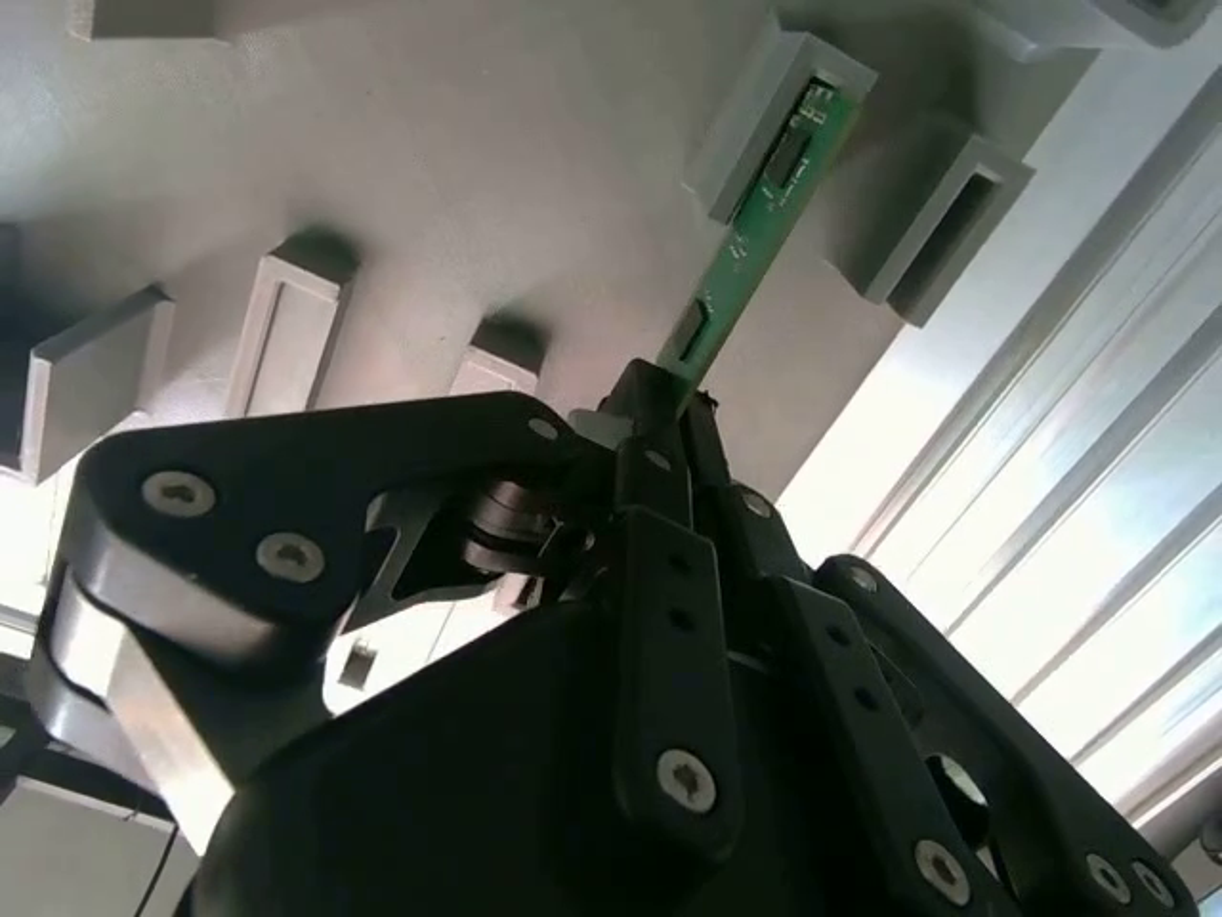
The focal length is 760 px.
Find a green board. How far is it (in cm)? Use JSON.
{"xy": [804, 151], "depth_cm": 13.7}
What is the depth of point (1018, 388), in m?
0.192
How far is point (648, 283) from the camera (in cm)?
17.3
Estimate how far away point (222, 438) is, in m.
0.084
